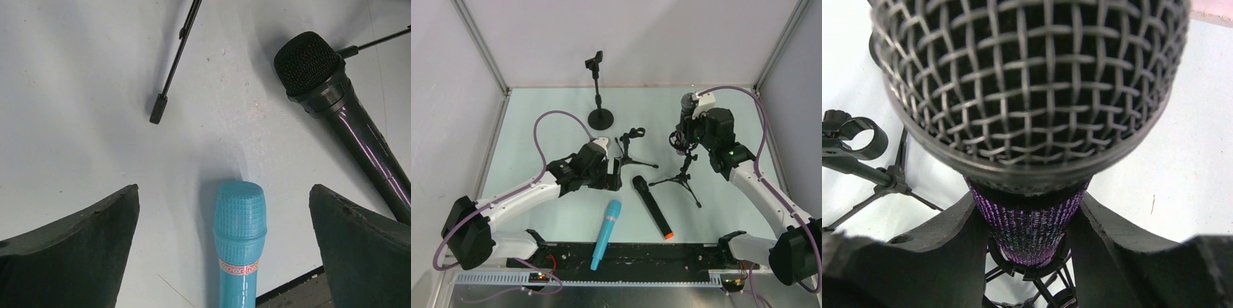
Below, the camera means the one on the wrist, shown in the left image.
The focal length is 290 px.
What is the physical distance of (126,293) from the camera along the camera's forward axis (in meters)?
0.259

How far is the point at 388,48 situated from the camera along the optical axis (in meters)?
0.258

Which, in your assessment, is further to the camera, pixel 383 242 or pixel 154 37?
pixel 154 37

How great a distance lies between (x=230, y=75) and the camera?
0.234 meters

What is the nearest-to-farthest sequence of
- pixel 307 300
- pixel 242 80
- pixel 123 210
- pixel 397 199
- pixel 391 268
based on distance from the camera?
pixel 391 268
pixel 123 210
pixel 242 80
pixel 397 199
pixel 307 300

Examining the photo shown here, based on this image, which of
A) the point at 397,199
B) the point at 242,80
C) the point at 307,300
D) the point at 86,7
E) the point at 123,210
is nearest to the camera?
the point at 123,210

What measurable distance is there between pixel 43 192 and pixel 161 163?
0.293 ft

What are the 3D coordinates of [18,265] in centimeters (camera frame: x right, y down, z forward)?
(-4.1, 2.5, 6.7)

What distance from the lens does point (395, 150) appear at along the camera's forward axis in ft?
0.939

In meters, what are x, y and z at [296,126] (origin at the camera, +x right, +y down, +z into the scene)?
(0.082, -0.025, 0.256)

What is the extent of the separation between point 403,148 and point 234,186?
19.5 centimetres

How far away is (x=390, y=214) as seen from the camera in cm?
30.1

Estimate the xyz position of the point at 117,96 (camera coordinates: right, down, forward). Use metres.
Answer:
(-0.065, -0.043, 0.221)

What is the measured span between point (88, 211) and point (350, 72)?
24.9cm

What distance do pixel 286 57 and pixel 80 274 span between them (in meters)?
0.187

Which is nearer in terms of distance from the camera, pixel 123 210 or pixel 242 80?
pixel 123 210

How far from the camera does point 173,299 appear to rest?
27.0cm

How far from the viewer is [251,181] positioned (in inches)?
10.21

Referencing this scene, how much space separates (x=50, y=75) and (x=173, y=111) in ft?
0.289

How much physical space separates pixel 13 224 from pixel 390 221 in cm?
24.7

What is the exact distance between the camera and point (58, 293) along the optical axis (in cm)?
8.2

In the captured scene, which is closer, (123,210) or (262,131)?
(123,210)

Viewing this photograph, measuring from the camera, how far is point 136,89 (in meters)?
0.222
